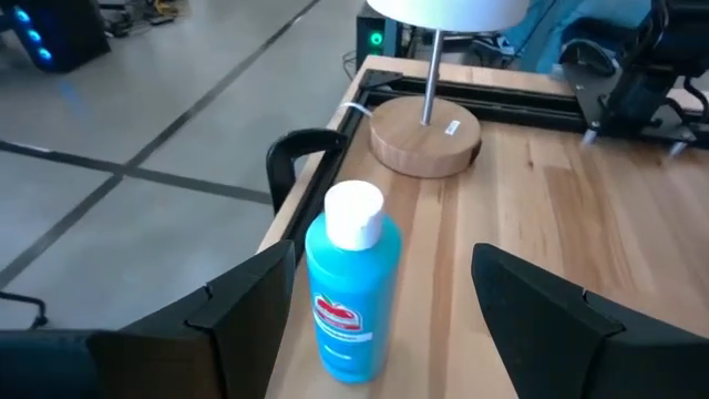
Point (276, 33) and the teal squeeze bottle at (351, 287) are 340.4 cm apart.
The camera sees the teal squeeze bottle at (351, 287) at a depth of 17.3 cm.
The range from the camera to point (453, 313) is 30.0 cm.
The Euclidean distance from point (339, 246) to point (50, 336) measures 13.8 cm.
